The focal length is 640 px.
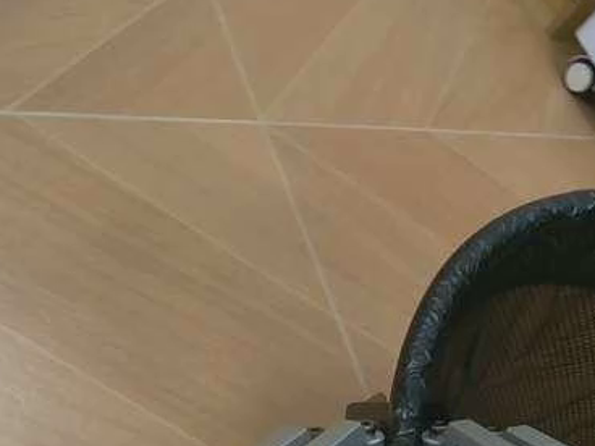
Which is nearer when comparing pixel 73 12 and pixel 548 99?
pixel 73 12

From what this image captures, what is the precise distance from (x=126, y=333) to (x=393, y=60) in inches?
18.34

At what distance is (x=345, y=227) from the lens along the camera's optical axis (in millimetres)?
566

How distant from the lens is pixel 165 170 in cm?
52.8

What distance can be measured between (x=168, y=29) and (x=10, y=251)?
0.278 m

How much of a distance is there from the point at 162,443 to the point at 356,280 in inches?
8.26

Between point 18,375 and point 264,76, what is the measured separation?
0.363 m

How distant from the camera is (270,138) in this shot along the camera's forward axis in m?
0.594

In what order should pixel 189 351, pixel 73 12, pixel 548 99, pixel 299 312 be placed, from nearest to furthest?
pixel 189 351 < pixel 299 312 < pixel 73 12 < pixel 548 99

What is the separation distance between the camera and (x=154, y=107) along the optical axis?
56.3cm

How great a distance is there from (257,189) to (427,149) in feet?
0.716

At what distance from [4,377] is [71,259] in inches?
3.62

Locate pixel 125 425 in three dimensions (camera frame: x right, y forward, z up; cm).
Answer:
(-10.8, 40.6, -12.8)

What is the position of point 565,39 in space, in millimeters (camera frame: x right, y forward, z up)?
(410, 957, 282)

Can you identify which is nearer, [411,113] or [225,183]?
[225,183]

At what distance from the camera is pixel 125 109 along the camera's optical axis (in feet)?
1.802

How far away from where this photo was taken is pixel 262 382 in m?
0.453

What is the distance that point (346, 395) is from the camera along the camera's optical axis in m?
0.469

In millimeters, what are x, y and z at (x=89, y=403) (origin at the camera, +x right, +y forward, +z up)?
(-130, 407, -114)

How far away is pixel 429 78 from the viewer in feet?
2.487

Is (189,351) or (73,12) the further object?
(73,12)

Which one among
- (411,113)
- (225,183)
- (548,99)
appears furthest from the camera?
(548,99)

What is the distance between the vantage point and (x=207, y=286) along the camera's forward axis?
48.1 centimetres
